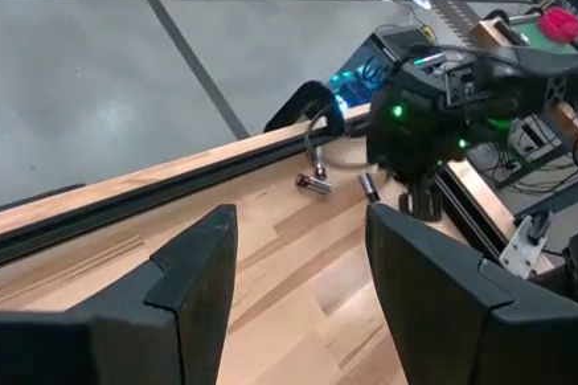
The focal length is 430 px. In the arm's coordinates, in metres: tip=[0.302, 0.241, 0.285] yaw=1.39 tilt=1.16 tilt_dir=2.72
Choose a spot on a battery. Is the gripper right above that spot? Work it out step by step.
Battery: at (306, 180)
Where the gripper would land: below the picture
Error right in the picture ≈ 0.191 m
Error up in the picture ≈ 0.287 m
Picture right, in the arm's axes = (cos(yaw), sin(yaw)) = (cos(1.39), sin(1.39)) = (0.180, 0.984)
Picture up, in the arm's axes = (-sin(yaw), cos(yaw)) = (-0.984, 0.180)
Move = error right × picture right + error up × picture up = 0.191 × (0.180, 0.984) + 0.287 × (-0.984, 0.180) = (-0.248, 0.240) m
New position = tip + move = (0.302, 0.241) + (-0.248, 0.240) = (0.054, 0.481) m
Length of the move = √((-0.248)² + 0.240²) = 0.345 m
Lined up (within 0.02 m)? 0.345 ≥ 0.02, so no
